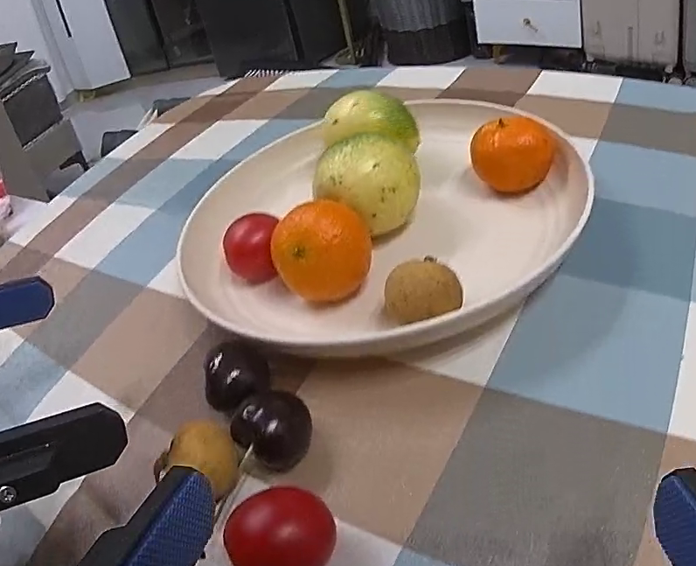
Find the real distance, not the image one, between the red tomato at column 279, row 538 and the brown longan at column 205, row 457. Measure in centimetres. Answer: 4.7
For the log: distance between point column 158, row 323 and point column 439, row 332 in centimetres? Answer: 15.8
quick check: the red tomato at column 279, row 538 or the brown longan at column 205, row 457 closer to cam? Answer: red tomato
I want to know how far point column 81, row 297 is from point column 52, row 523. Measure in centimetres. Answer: 16.2
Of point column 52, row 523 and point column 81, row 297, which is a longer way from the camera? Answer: point column 81, row 297
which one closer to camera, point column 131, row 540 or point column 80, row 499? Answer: point column 131, row 540
